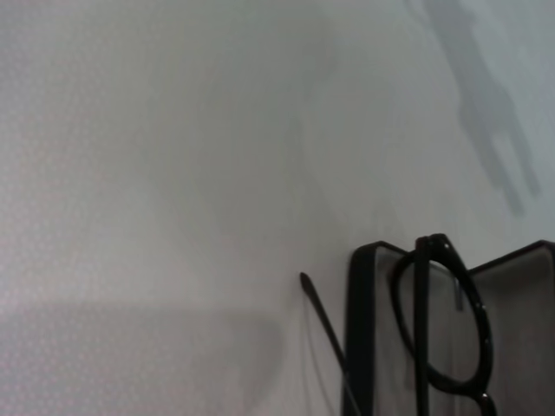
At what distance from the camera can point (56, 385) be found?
0.461 feet

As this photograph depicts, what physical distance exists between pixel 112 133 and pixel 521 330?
0.176 m

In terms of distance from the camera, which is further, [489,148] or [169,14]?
[489,148]

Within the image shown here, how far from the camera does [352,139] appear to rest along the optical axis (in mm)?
250

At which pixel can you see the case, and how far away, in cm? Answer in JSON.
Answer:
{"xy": [360, 330], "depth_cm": 21.4}

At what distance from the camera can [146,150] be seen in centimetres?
17.4

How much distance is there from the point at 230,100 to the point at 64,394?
11.7cm

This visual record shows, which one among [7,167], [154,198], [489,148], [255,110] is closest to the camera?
[7,167]

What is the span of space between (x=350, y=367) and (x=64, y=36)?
6.19 inches

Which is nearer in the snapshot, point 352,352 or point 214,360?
point 214,360

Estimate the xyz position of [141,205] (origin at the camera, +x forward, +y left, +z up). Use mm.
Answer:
(168, 45, 1)

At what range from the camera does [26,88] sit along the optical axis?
0.153 m

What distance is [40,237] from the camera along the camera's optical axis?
14.6cm

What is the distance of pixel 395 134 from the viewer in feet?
0.903

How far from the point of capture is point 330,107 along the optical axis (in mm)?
244

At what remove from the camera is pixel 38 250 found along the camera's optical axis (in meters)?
0.145

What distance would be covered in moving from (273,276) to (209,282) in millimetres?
29

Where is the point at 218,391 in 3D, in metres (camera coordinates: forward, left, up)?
(0.173, 0.021, -0.060)
